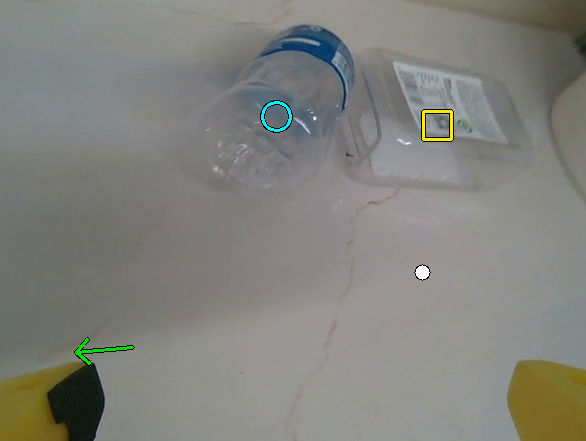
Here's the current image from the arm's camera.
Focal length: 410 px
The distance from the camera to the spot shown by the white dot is 27.6 cm.
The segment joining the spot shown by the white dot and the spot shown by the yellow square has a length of 9.8 cm.
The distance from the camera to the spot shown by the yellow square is 26.8 cm.
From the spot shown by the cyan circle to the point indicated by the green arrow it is 14.1 cm.
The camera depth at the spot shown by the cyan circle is 20.2 cm.
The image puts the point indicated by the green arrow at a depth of 17.8 cm.
